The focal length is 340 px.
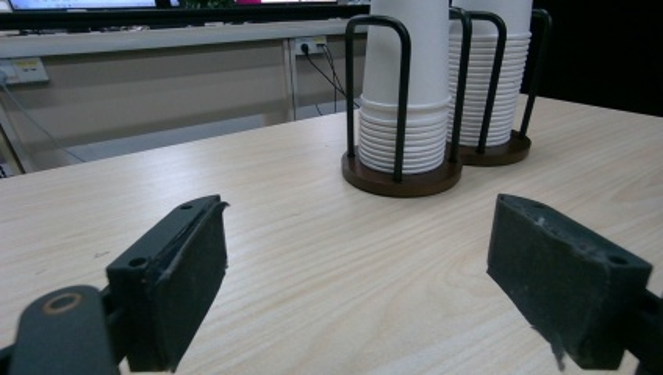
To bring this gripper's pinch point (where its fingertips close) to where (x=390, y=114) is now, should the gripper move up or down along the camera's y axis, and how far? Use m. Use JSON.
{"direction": "up", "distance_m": 0.064}

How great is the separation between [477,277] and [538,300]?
12.0 cm

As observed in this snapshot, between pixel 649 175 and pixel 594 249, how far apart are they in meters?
0.318

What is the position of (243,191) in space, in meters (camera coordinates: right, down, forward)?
(-0.075, 0.003, 0.289)

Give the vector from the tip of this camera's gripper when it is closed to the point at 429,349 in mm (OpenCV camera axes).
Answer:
(34, 64, 36)

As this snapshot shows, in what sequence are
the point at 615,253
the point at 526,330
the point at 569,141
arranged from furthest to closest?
the point at 569,141 → the point at 526,330 → the point at 615,253

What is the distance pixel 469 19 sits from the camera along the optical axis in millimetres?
252

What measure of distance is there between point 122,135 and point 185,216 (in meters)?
1.586

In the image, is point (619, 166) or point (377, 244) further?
point (619, 166)

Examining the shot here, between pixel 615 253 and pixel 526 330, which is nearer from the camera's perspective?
pixel 615 253

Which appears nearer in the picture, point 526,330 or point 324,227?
point 526,330

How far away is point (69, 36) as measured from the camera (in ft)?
3.942

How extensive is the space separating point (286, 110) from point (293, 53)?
0.891 feet

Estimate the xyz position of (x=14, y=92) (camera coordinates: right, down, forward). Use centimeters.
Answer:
(-112.4, -33.8, 119.6)

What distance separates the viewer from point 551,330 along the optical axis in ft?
0.239

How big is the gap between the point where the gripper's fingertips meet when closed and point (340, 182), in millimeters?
187

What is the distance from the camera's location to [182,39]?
1.351 m

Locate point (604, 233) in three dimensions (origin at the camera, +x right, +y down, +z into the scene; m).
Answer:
(0.179, 0.030, 0.220)

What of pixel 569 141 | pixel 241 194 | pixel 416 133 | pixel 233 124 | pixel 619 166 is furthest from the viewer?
pixel 233 124

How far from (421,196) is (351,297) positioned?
120 mm

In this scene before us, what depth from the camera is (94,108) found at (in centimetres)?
132.5

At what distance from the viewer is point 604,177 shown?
291 millimetres

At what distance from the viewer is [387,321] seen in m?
0.164

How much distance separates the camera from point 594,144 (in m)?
0.357

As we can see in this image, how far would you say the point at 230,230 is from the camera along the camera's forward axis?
9.33 inches

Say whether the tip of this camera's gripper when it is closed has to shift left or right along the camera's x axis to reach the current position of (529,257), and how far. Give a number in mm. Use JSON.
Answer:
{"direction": "right", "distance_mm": 37}

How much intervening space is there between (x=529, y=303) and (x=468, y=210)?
18.0 cm
